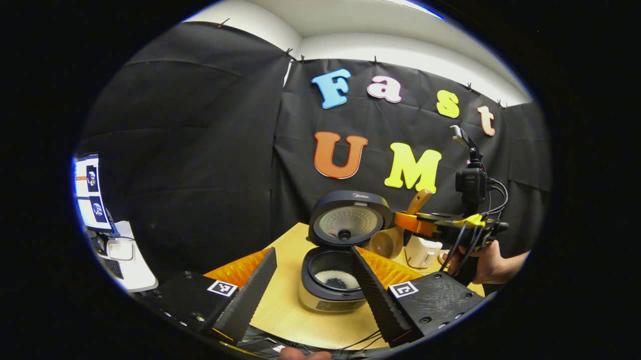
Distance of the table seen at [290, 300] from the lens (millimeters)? 349 millimetres.
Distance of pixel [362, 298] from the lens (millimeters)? 265 millimetres.
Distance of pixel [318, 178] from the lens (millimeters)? 947 millimetres.
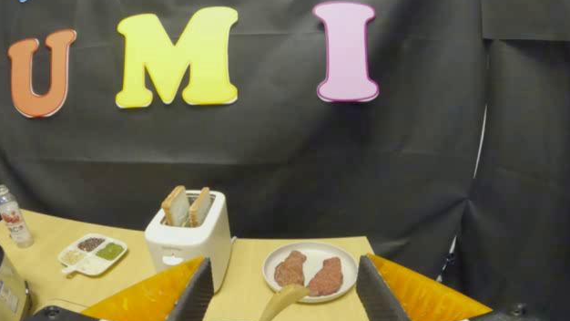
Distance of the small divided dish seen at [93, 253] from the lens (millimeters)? 581 millimetres.
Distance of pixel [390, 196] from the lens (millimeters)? 864 millimetres.
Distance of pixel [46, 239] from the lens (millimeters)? 607 millimetres.
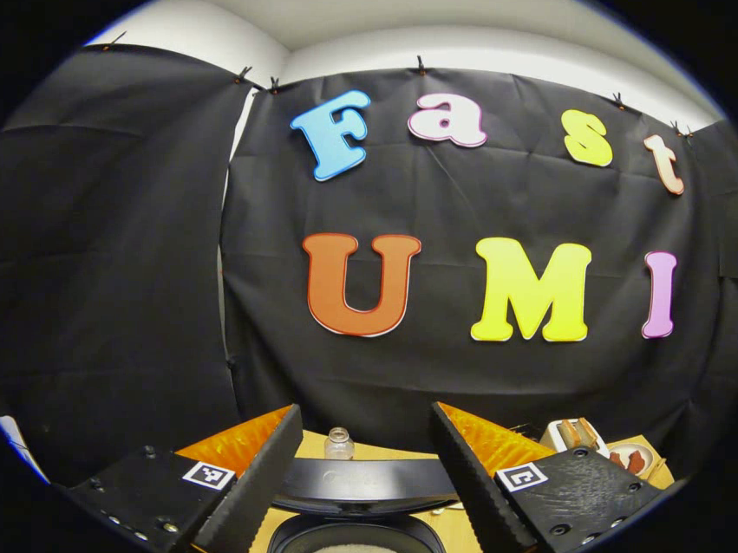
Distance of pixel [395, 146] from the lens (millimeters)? 693 millimetres.
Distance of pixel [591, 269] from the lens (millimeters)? 566 millimetres.
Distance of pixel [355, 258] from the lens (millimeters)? 707 millimetres.
